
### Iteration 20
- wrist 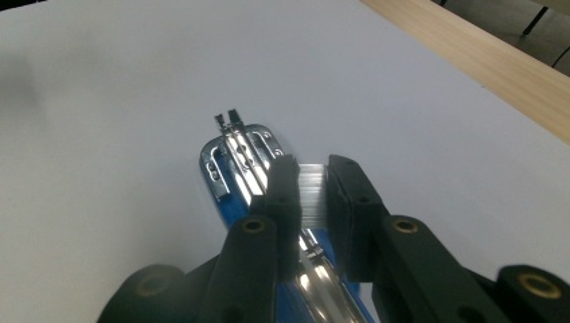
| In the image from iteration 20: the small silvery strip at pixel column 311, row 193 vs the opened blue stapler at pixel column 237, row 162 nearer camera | the small silvery strip |
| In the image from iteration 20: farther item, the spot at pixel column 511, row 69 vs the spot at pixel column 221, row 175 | the spot at pixel column 511, row 69 |

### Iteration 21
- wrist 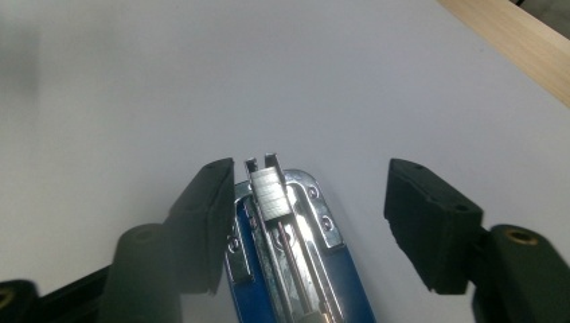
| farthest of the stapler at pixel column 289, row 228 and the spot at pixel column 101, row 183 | the spot at pixel column 101, row 183 |
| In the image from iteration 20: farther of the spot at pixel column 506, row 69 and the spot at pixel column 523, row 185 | the spot at pixel column 506, row 69 |

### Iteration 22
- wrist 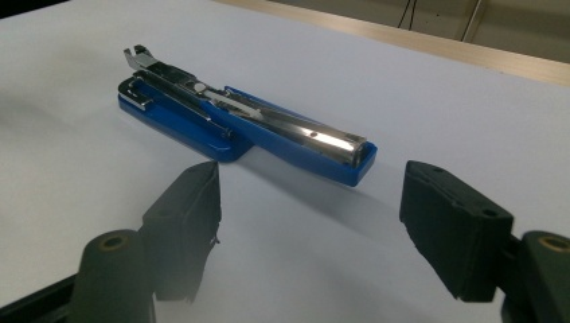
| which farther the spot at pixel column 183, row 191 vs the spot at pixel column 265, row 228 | the spot at pixel column 265, row 228 |
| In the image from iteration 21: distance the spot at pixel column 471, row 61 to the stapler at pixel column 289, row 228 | 0.200 meters |
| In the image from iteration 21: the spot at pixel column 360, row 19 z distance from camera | 0.253 meters |
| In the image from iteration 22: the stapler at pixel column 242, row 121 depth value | 0.175 meters |
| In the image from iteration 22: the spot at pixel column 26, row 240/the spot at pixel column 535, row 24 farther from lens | the spot at pixel column 535, row 24 |
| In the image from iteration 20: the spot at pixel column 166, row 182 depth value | 0.208 meters |
